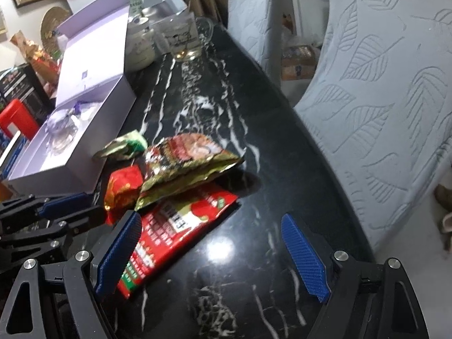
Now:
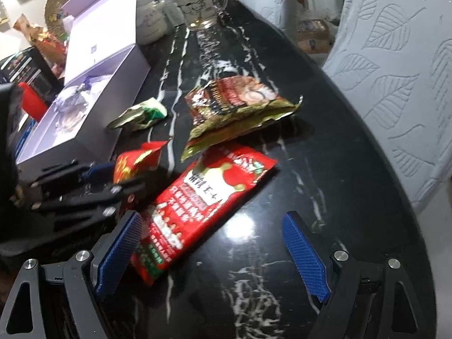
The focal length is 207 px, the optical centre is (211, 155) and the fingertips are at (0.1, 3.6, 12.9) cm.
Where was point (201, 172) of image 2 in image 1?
[172, 204]
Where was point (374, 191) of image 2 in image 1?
[327, 223]
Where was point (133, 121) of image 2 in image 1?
[117, 152]
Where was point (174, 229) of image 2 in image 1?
[148, 251]
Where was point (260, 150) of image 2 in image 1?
[226, 186]
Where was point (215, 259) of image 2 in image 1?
[182, 278]
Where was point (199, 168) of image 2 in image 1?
[171, 201]
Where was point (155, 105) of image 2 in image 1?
[138, 138]
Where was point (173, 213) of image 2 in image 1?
[148, 238]
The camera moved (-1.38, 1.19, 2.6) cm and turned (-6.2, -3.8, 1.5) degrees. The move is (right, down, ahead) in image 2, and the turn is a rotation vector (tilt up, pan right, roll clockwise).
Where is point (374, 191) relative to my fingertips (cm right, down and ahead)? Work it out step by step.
In image 1: (327, 223)
Lens distortion: too large to triangulate
Estimated depth ~ 11.3 cm
Right of the camera ~ 11.7 cm
Down from the camera ~ 2.6 cm
From the fingertips = (right, down, depth) - fingertips = (11.7, 2.6, 11.3) - (0.1, 3.6, 12.9) = (11.6, -1.0, -1.6) cm
Would closing now pinch that exact spot? no
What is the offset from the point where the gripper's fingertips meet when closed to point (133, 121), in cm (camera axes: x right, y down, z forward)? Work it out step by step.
In image 1: (117, 152)
Lens distortion: too large to triangulate
Estimated depth ~ 23.1 cm
Right of the camera ~ -9.3 cm
Down from the camera ~ -4.1 cm
From the fingertips = (right, down, depth) - fingertips = (-9.3, -4.1, 23.1) - (0.1, 3.6, 12.9) = (-9.4, -7.7, 10.2) cm
Would closing now pinch that exact spot? no
